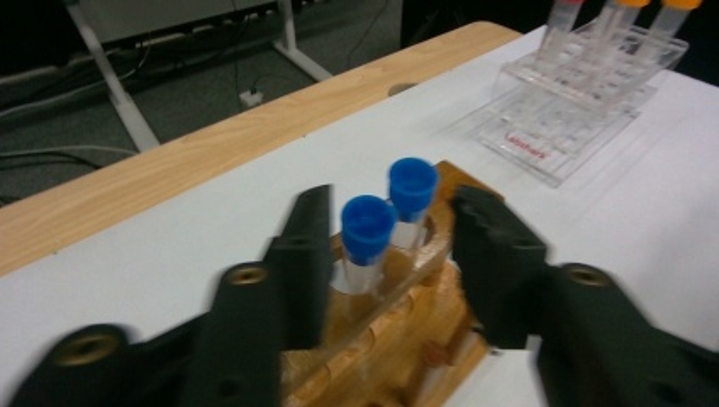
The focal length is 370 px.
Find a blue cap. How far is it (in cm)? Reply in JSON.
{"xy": [368, 212], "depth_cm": 9.3}
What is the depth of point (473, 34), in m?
0.534
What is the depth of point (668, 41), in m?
0.284
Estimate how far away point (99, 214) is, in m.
0.292
